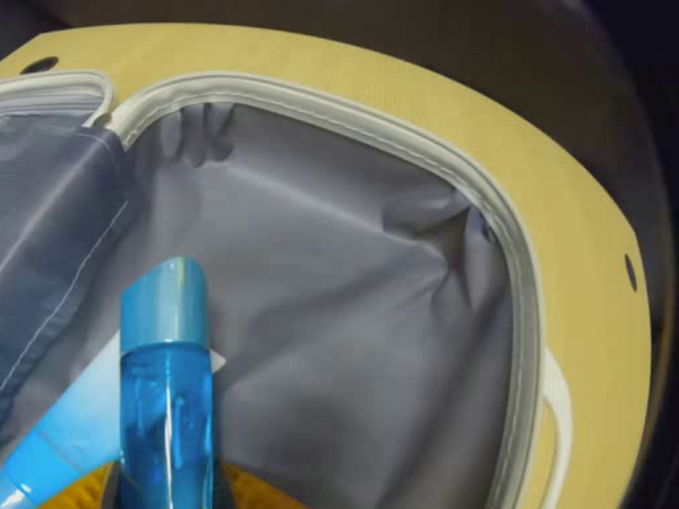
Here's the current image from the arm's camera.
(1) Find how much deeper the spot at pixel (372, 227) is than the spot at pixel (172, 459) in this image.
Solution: about 15.7 cm
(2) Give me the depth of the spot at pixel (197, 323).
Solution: about 14.7 cm
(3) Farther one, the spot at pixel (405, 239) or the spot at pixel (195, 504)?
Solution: the spot at pixel (405, 239)
